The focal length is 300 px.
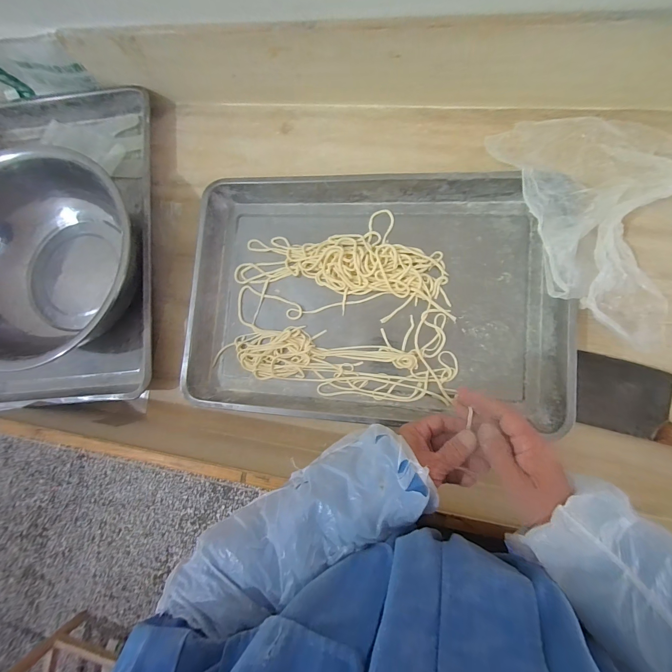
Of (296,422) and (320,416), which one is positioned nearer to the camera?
(320,416)

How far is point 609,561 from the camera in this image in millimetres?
216

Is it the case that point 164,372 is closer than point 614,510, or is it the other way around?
point 614,510

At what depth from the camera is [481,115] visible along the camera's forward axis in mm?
514

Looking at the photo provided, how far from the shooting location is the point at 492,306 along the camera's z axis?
482 millimetres

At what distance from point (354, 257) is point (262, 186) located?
0.203m

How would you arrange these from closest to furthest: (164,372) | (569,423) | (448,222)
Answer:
(569,423) → (448,222) → (164,372)

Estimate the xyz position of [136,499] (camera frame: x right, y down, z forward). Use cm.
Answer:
(-88.3, 72.4, 132.9)

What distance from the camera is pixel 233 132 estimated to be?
0.578 m

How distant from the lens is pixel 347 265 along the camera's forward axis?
0.500 meters

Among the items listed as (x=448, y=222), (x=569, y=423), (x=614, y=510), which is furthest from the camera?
(x=448, y=222)

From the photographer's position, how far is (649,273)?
0.458 m

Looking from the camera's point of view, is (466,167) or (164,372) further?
(164,372)

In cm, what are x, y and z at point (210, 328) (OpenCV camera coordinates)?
(-22.4, -1.4, 53.9)

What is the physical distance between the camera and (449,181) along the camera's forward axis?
47.0cm

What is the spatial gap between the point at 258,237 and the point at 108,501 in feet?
4.882

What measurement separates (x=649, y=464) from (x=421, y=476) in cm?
40.5

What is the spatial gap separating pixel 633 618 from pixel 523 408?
0.887 feet

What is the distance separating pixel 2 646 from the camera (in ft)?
4.103

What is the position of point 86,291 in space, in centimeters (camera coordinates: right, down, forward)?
(-52.1, -9.2, 62.8)

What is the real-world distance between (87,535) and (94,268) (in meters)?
1.353

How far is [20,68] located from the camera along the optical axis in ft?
1.932

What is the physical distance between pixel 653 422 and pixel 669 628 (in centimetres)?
32.5
